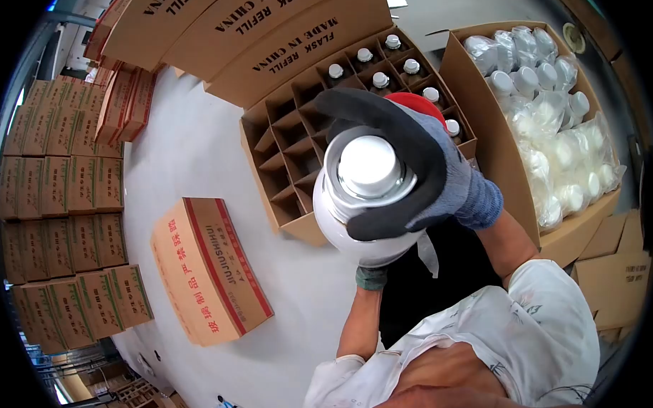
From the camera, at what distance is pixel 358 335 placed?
34.6 cm

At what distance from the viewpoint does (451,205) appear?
0.475ft

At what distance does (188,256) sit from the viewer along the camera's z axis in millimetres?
796

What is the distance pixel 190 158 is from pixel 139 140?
134.6 centimetres

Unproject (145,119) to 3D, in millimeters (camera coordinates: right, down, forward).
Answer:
(-1943, -899, 1605)

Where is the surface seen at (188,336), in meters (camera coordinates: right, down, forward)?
(-0.775, 0.754, 0.878)

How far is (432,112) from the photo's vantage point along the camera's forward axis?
492 mm

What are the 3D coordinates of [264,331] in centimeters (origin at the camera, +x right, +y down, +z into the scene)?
(-35.0, 72.5, 105.1)

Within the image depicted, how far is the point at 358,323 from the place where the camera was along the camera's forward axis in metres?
0.350

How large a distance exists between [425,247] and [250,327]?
78.3 cm

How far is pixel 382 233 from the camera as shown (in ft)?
0.433

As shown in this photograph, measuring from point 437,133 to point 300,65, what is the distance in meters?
0.694

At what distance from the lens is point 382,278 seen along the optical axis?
337 mm

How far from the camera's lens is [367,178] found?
14.4 cm

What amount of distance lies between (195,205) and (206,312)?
0.492 metres

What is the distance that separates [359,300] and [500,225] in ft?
0.848

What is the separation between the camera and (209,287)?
30.02 inches

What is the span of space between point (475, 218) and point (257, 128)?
758 millimetres
